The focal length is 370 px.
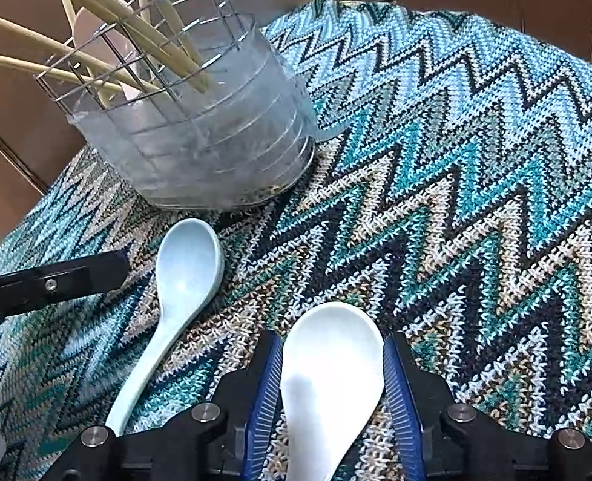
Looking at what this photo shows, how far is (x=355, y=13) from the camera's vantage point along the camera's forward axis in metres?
0.351

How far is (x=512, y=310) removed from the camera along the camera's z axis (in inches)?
5.56

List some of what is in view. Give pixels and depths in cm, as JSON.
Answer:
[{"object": "zigzag knitted cloth", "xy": [533, 196], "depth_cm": 16.6}, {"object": "white ceramic spoon", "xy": [322, 408], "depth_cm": 14.4}]

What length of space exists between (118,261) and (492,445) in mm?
209

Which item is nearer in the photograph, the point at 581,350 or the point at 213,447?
the point at 213,447

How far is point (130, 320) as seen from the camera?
218 millimetres

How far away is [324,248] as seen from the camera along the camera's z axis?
7.71 inches

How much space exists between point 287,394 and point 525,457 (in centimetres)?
10.8

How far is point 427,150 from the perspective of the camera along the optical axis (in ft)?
0.687

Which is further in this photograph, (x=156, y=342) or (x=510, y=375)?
(x=156, y=342)

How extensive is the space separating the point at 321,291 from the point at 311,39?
0.937ft

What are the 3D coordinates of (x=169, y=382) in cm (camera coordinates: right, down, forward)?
(-6.9, 7.6, 18.3)

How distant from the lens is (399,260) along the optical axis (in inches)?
6.94

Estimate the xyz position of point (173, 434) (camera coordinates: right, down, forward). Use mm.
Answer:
(-27, 41, 69)

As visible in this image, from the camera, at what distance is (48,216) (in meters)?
0.345

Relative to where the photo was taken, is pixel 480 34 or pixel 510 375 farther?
pixel 480 34

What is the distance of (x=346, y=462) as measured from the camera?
13.1 centimetres

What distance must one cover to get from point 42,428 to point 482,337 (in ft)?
0.932
